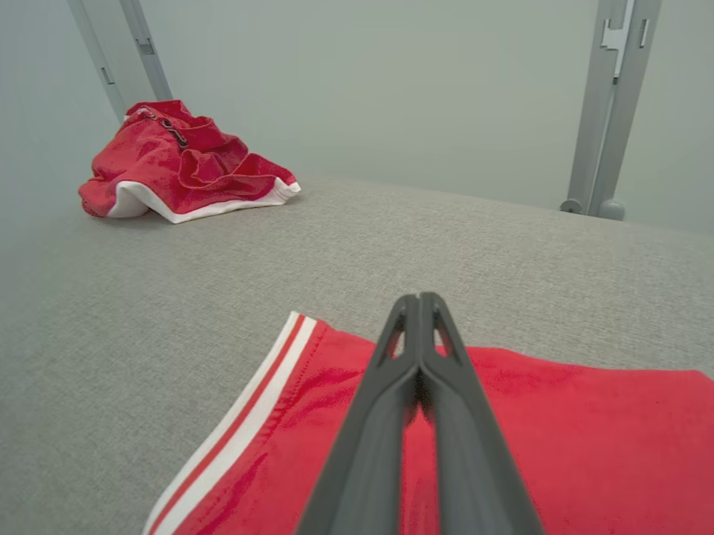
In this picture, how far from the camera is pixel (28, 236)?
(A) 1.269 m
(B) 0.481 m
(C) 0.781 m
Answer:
(B)
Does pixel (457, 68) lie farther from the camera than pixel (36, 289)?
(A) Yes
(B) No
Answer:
(A)
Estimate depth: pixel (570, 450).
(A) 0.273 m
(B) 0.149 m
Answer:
(B)
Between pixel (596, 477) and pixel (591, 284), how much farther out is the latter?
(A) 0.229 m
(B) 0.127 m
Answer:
(B)
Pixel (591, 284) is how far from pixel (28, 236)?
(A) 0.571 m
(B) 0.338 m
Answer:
(A)
